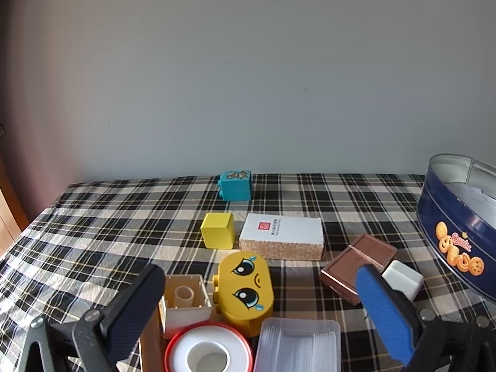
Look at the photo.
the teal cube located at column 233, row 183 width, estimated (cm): 4.2
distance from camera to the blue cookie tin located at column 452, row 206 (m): 0.169
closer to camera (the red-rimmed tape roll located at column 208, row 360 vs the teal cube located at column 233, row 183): red-rimmed tape roll
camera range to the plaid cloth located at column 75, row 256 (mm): 211
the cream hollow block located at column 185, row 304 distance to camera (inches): 5.1
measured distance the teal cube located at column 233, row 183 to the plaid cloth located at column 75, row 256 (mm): 232
